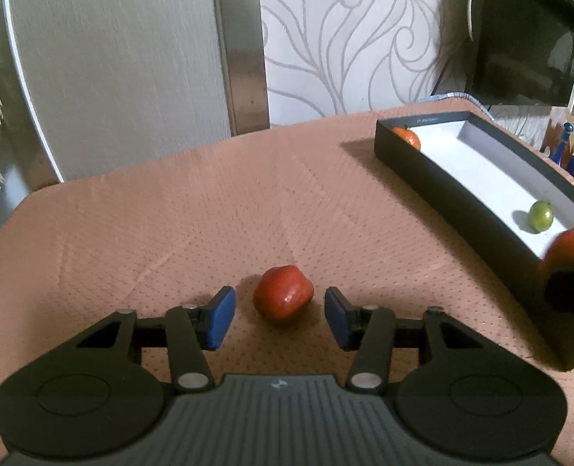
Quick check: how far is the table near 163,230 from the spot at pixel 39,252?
15.0 centimetres
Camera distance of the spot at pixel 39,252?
22.1 centimetres
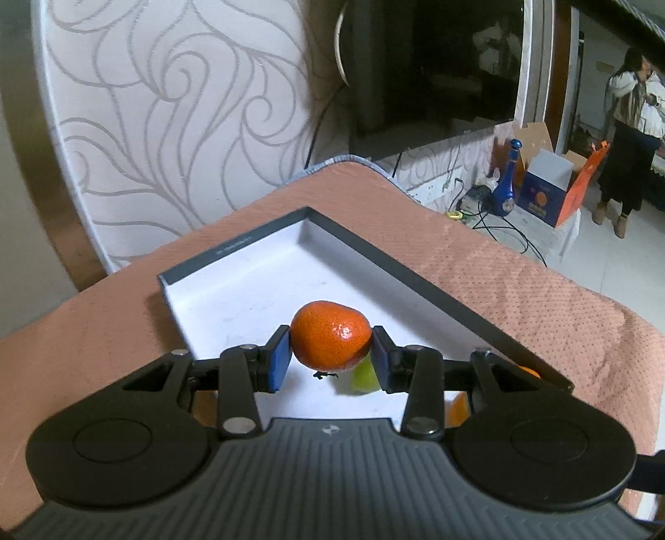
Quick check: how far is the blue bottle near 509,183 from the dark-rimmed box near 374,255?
104.0 centimetres
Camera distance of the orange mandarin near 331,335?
13.0 centimetres
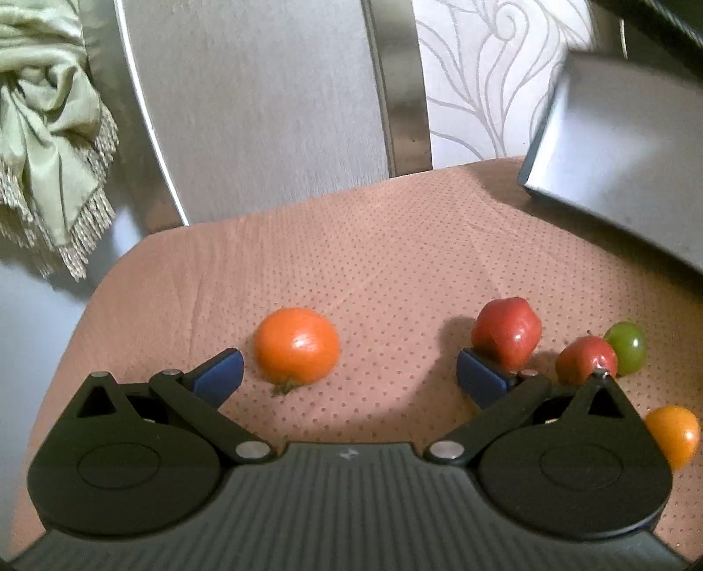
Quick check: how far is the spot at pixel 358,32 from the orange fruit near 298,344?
35.0 centimetres
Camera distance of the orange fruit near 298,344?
14.1 centimetres
